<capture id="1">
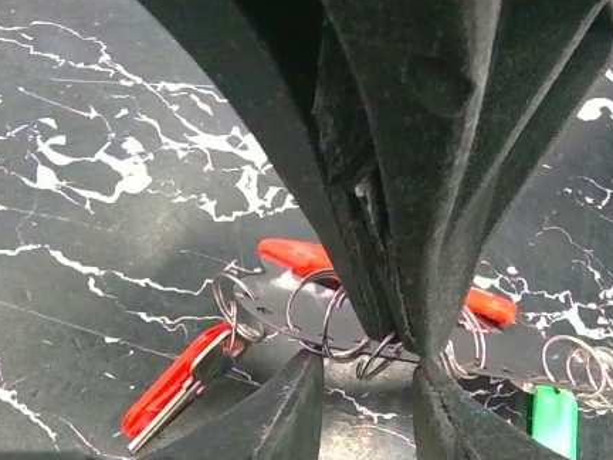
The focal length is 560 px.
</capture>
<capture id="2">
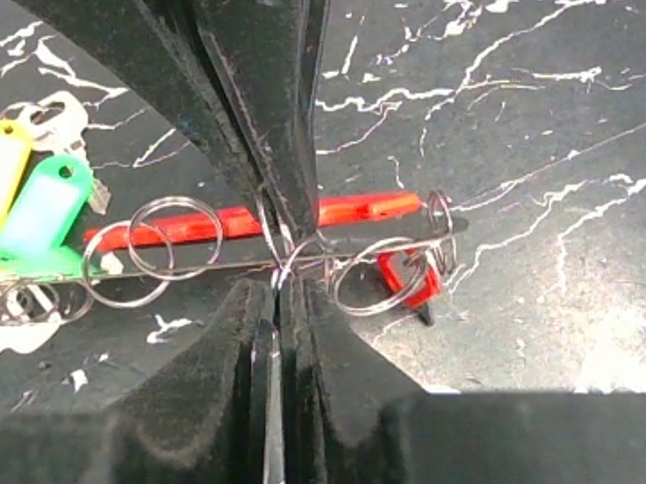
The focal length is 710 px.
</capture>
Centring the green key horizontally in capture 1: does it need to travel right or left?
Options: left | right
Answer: left
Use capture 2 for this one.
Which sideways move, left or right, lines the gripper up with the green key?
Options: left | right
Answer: left
